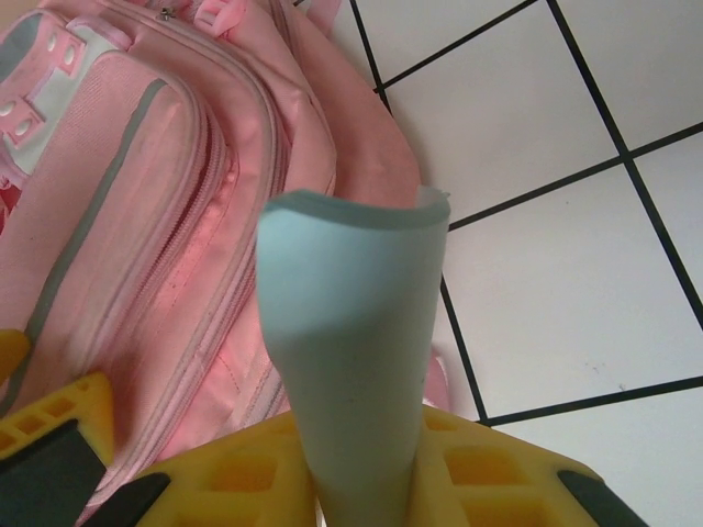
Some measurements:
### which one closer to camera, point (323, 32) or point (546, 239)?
Point (546, 239)

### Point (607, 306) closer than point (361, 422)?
No

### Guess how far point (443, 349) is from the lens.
22.7 centimeters

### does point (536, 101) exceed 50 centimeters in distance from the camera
No

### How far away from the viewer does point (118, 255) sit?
20.0 centimeters

